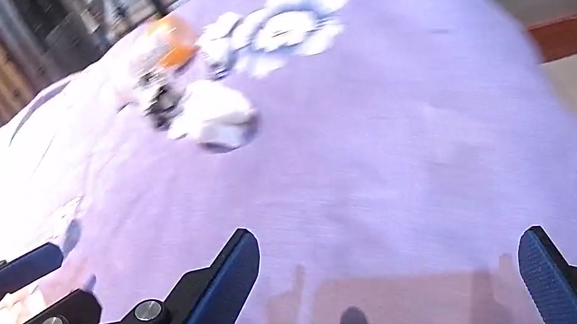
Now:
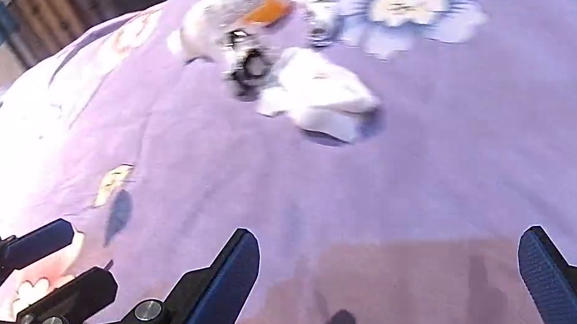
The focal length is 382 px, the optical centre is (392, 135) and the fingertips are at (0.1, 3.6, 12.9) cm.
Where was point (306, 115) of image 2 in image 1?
[201, 131]
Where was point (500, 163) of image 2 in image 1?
[342, 144]
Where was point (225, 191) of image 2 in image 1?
[144, 200]
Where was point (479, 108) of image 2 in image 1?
[327, 101]
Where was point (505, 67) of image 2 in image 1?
[352, 64]
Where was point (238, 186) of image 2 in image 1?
[153, 195]
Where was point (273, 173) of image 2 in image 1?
[179, 180]
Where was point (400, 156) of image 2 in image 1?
[267, 150]
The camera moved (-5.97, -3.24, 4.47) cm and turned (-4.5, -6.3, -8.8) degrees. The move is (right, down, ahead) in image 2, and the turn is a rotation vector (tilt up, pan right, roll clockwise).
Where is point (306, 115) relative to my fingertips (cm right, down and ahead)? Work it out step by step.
Match in image 1: (201, 131)
Lens distortion: too large to triangulate
Estimated depth: about 23.0 cm
Right of the camera = (x - centre x) * depth / focal length = (306 - 392) * 23.0 / 382 = -5.2 cm
Down from the camera = (y - centre y) * depth / focal length = (115 - 135) * 23.0 / 382 = -1.2 cm
From the fingertips = (right, down, depth) - fingertips = (-5.2, -1.2, 23.0) - (0.1, 3.6, 12.9) = (-5.3, -4.8, 10.1) cm
Would the fingertips close on that exact spot? no
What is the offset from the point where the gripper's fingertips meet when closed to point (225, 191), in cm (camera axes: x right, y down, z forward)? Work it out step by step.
Match in image 1: (144, 200)
Lens distortion: significant, but it mostly cancels in the depth
Corrected for the turn = (144, 200) rotated by (4.5, 6.3, 8.8) degrees = (197, 134)
Disparity in y = 134 - 191 = -57 px
Pixels from centre = 134 - 135 = -1 px
Depth = (focal length * move down - pixels from centre * move ahead) / disparity = (382 * (-3.24) - (-1) * 4.47) / (-57) = (-1237.68 - (-4.47)) / (-57) = -1233.21 / (-57) = 21.6 cm
Right of the camera: about -10.2 cm
Down from the camera: about 3.4 cm
From the fingertips = (right, down, depth) - fingertips = (-10.2, 3.4, 21.6) - (0.1, 3.6, 12.9) = (-10.3, -0.2, 8.7) cm
Would the fingertips close on that exact spot? no
